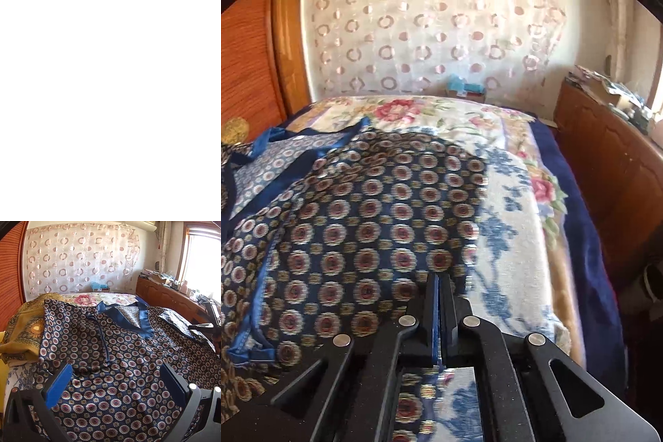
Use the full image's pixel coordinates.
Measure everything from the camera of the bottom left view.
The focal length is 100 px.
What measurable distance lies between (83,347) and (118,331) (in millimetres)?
100

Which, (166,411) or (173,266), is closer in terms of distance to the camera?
(166,411)

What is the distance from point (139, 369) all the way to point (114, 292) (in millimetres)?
2096

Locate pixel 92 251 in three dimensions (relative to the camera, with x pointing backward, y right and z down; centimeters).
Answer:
(-146.9, -35.5, -145.6)

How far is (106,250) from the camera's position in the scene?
1.516m

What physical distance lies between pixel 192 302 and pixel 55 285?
2264 millimetres

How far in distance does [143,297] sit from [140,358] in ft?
6.759

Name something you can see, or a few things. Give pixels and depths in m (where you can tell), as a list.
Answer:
- window (216, 272)
- patterned navy shirt (125, 357): 0.214 m
- wooden cabinet (168, 296): 1.399 m
- yellow cloth (25, 333)

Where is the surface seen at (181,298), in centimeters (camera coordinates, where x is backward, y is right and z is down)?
(-117.2, 99.8, -48.0)

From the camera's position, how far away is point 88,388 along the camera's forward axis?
5.93 inches

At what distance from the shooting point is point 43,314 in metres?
0.226

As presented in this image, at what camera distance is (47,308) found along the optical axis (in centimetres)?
24.0

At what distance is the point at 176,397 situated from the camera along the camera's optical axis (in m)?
0.060

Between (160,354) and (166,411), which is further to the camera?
(160,354)

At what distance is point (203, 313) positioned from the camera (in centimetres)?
89.2

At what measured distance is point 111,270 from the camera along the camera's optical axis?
181.2 centimetres

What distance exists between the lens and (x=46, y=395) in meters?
0.054

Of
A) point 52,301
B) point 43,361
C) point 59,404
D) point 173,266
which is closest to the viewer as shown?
point 59,404
